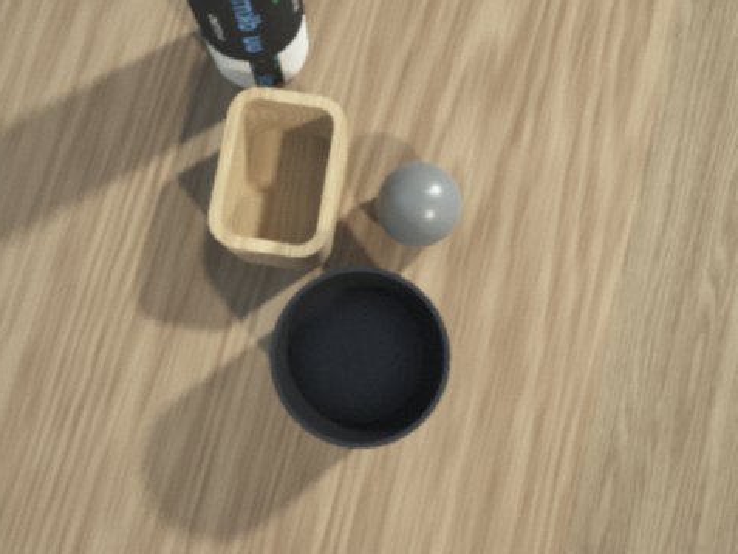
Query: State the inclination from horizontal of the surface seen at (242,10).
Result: 90°
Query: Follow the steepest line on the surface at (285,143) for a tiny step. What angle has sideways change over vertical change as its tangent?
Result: 90°
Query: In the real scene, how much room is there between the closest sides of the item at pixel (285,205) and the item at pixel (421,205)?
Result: 0.8 inches
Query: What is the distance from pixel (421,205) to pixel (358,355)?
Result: 3.3 inches
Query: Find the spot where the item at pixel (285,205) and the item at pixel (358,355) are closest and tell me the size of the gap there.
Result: 0.5 inches
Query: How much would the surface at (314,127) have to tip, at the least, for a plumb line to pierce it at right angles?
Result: 90°
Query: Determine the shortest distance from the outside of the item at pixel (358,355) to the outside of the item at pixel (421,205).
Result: 0.9 inches
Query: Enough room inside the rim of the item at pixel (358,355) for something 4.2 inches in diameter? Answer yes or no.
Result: No
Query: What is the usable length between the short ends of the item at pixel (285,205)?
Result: 2.6 inches
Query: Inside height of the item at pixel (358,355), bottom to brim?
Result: 2.5 inches
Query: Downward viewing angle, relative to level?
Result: 83°
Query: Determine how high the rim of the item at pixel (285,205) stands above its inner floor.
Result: 1.6 inches
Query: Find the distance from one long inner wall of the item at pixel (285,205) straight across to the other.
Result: 1.8 inches
